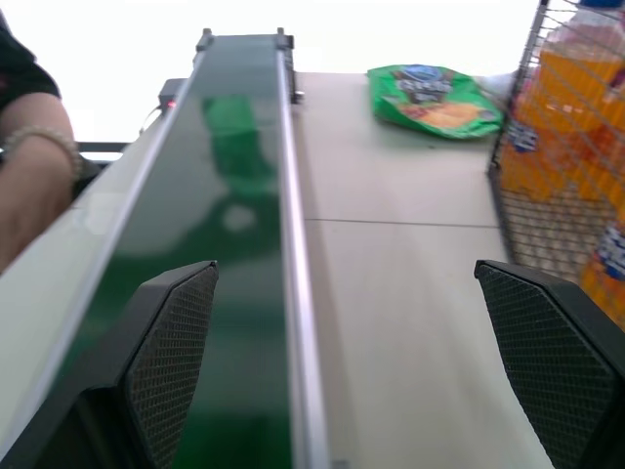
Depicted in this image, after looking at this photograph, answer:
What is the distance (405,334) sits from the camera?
231 millimetres

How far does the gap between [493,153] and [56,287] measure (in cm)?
36.3

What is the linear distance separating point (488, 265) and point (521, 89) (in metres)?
0.264

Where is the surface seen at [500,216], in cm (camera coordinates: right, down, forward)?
(14.5, -1.5, 29.7)

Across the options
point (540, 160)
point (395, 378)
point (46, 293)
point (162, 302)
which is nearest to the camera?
point (162, 302)

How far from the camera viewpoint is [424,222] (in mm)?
304

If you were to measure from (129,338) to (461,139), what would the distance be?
410 millimetres

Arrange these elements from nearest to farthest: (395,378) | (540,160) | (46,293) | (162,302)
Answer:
(162,302), (395,378), (46,293), (540,160)

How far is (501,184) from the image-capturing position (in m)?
0.337

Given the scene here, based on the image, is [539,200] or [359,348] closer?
[359,348]

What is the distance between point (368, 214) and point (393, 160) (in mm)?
87

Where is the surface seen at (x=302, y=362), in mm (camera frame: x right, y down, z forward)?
(-4, 50, 155)

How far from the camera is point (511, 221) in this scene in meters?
0.288

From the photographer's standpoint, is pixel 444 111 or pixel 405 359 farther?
pixel 444 111

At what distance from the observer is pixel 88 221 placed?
29.4 centimetres

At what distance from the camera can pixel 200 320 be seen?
9.1 cm

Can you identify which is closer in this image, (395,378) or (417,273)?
(395,378)

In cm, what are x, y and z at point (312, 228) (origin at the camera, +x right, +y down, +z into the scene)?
(0.0, -0.6, 29.8)

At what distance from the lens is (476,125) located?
39.9cm

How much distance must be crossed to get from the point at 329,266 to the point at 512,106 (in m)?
0.200

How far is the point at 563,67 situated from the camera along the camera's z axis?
0.275 meters

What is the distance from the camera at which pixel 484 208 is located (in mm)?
315

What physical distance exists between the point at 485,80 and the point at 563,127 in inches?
8.43
